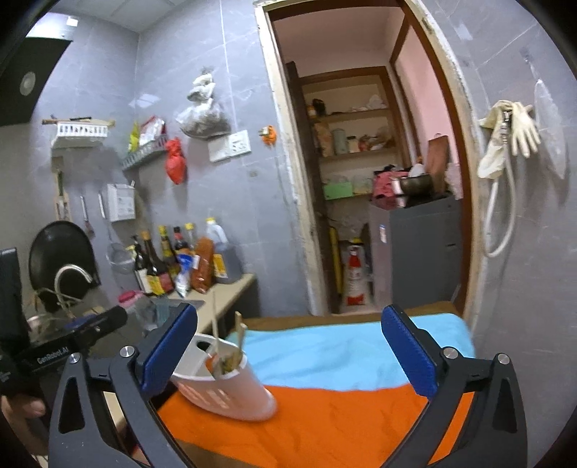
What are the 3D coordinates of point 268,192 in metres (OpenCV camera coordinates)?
(-0.064, -0.175, 0.789)

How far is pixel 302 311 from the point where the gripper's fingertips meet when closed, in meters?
0.800

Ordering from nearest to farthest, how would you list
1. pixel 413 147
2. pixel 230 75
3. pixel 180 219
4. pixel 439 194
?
1. pixel 230 75
2. pixel 180 219
3. pixel 439 194
4. pixel 413 147

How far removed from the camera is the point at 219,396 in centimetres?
22.5

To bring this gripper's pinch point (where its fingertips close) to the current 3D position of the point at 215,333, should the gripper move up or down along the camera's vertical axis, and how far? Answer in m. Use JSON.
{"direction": "down", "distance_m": 0.088}

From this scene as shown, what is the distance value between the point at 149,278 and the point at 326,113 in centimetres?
196.9

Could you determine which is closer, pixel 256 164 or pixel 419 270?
pixel 256 164

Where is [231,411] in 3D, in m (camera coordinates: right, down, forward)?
(-0.078, 0.245, 0.241)

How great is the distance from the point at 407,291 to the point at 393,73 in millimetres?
1837

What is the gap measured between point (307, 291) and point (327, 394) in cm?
57.7

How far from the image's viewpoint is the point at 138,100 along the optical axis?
0.806m

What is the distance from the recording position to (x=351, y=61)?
1.522 meters

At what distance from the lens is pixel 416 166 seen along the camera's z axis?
1.092 metres

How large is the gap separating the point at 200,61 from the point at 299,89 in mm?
897

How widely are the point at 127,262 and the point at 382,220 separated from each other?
4.308 feet

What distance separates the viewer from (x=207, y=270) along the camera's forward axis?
0.773 metres

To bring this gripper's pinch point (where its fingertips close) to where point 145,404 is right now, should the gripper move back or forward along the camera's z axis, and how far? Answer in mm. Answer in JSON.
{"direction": "back", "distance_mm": 88}

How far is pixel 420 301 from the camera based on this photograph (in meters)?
1.116

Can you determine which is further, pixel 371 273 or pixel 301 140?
pixel 371 273

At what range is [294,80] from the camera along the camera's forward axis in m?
1.342

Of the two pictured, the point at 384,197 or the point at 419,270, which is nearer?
the point at 419,270

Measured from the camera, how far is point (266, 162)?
2.495ft

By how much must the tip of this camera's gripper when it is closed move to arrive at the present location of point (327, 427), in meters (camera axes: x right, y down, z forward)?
(0.055, 0.221, 0.091)

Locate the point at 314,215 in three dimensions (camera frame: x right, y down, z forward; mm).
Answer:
(110, -98, 857)

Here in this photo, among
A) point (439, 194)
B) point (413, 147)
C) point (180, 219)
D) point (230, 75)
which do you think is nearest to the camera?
point (230, 75)

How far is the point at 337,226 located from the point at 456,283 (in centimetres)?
118.1

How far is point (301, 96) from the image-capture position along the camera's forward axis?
1389 mm
